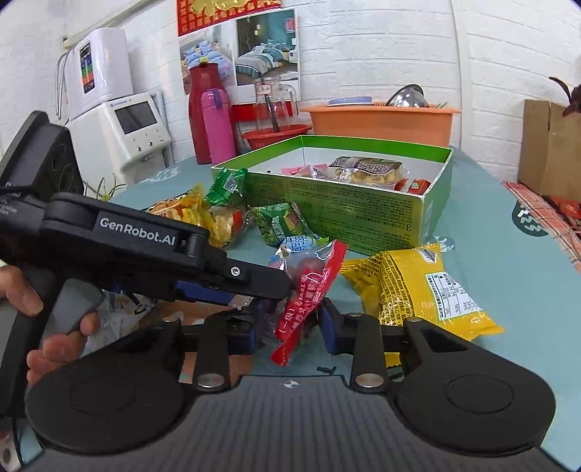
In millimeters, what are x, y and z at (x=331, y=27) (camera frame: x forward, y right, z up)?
(560, 104, 556)

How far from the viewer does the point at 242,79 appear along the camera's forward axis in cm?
68.1

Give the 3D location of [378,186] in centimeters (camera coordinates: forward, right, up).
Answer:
(27.5, 9.2, 5.2)

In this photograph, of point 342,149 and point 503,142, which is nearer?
point 342,149

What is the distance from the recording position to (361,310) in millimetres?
190

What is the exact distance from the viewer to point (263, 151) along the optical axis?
41.2 centimetres

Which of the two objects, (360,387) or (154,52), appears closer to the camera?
(360,387)

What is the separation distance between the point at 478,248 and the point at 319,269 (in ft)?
0.669

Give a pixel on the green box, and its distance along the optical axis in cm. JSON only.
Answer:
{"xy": [363, 217], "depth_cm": 23.1}

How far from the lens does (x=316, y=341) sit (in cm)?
17.2

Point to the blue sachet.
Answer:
(294, 246)

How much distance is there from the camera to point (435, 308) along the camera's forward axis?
0.133 metres

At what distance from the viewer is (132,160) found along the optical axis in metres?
0.701

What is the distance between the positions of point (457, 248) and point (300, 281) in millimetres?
194

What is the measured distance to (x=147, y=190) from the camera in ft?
1.869

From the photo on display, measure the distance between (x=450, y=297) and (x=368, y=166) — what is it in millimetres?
186

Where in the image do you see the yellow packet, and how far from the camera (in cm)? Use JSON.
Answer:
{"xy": [418, 290], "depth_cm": 14.3}

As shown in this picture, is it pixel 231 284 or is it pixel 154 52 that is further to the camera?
pixel 154 52

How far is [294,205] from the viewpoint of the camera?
0.257 meters

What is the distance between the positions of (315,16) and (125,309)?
77.4cm
